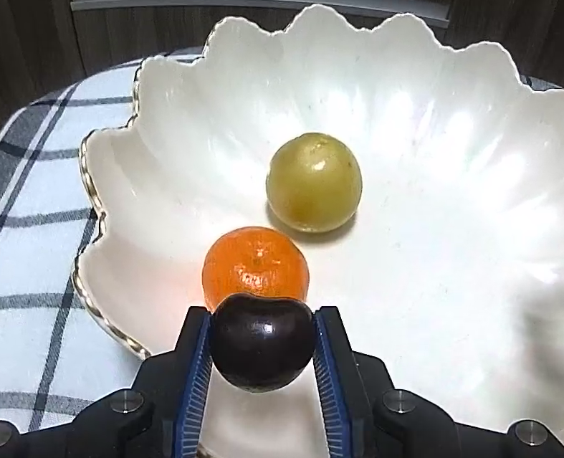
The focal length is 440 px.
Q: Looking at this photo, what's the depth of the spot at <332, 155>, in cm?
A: Around 19.9 centimetres.
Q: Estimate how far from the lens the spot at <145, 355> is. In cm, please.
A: Somewhere near 12.7 centimetres.
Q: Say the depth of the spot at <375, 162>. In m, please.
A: About 0.262 metres.
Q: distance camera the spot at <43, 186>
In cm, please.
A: About 23.6 centimetres.
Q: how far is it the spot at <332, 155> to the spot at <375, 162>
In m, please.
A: About 0.072 metres, straight-line.
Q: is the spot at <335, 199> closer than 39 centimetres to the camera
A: Yes
